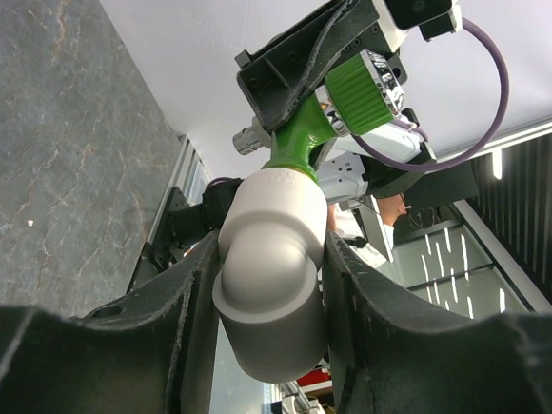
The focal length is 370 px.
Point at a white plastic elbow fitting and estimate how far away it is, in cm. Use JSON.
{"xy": [266, 297], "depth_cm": 10.6}
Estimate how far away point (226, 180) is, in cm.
65.7
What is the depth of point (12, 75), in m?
0.404
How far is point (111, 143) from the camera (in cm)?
55.4
